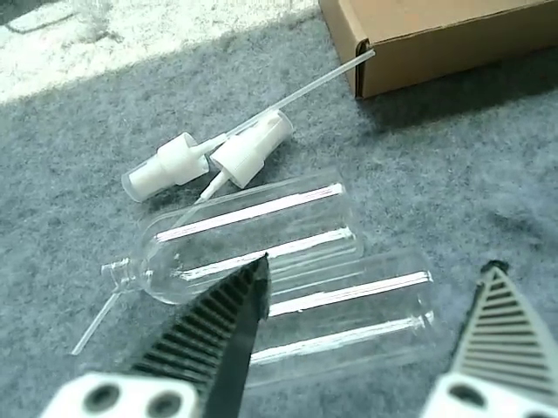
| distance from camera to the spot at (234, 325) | 4 in |
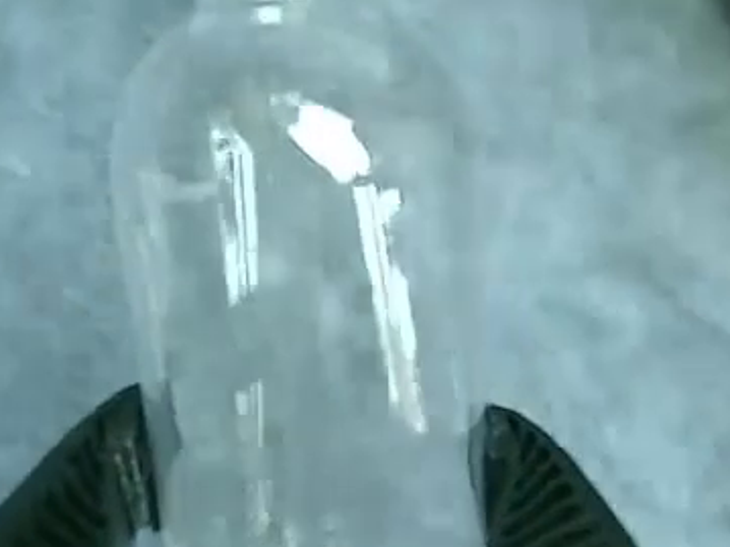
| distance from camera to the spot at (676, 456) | 6 in |
